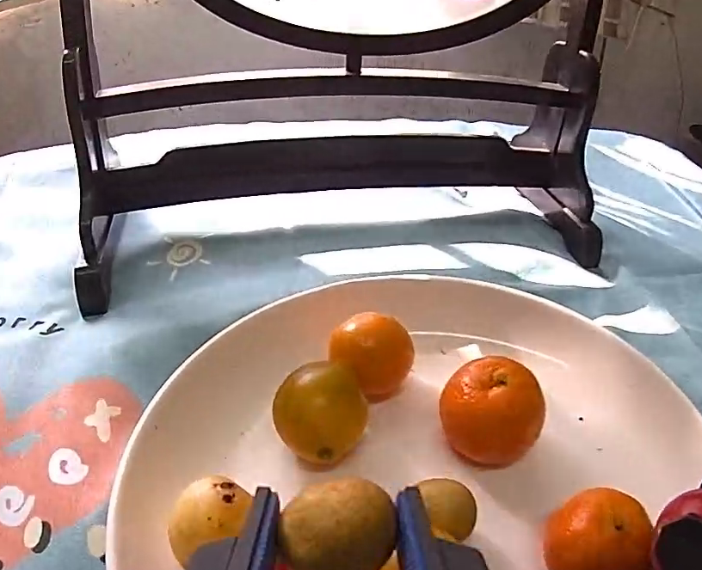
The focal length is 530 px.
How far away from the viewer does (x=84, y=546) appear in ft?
0.552

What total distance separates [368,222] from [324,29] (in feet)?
0.443

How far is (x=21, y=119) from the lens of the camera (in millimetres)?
808

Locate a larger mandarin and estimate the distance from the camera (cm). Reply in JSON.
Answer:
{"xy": [490, 411], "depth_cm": 19.9}

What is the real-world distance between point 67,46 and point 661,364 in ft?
1.322

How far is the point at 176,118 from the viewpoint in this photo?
2.981 ft

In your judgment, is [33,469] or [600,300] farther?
[600,300]

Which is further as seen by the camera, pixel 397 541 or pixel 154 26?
pixel 154 26

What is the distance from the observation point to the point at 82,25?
255 mm

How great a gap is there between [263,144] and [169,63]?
0.642m

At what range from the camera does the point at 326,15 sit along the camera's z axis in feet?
0.989

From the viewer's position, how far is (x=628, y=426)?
0.227 meters

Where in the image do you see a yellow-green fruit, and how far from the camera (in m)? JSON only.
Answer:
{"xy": [320, 413], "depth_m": 0.197}

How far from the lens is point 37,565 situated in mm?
157

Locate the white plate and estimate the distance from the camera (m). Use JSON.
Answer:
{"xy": [635, 388], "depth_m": 0.231}

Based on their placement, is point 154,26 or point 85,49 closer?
point 85,49

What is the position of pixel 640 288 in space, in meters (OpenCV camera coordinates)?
(0.207, -0.004, 0.339)

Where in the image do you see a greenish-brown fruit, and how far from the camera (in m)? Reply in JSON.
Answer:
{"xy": [336, 532], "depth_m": 0.098}

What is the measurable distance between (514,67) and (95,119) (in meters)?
0.917

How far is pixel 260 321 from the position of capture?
0.793 feet

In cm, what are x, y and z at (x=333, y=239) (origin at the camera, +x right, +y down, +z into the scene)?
(-1.1, -3.0, 34.5)
